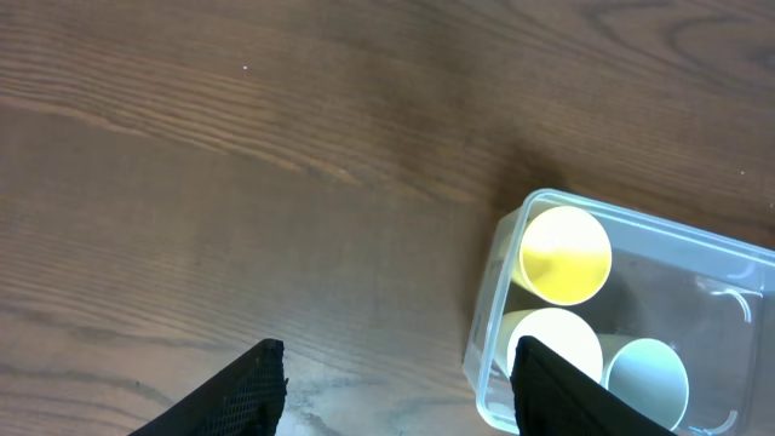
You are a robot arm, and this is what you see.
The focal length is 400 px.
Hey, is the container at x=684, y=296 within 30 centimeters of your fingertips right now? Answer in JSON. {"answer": false}
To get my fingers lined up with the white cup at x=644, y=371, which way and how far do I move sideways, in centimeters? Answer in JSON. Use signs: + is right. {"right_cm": 21.5}
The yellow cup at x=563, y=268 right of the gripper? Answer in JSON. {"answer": true}
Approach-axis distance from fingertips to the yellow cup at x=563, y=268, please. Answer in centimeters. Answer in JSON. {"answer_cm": 21.2}
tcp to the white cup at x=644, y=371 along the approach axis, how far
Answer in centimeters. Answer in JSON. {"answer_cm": 16.8}
